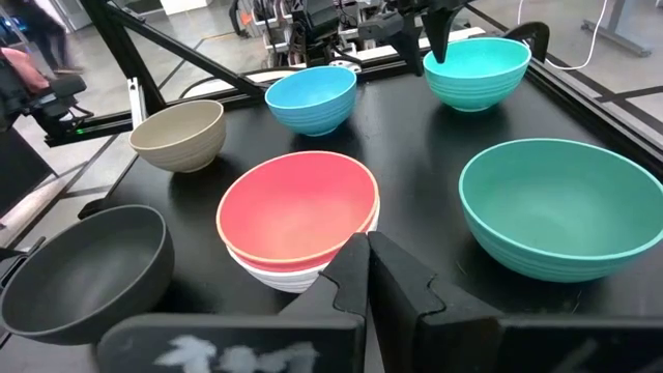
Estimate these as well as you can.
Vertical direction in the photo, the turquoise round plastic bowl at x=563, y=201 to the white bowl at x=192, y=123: up.
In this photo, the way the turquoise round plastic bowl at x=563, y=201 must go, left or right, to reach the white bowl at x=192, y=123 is left.
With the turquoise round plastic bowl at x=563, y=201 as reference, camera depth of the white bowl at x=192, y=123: farther.
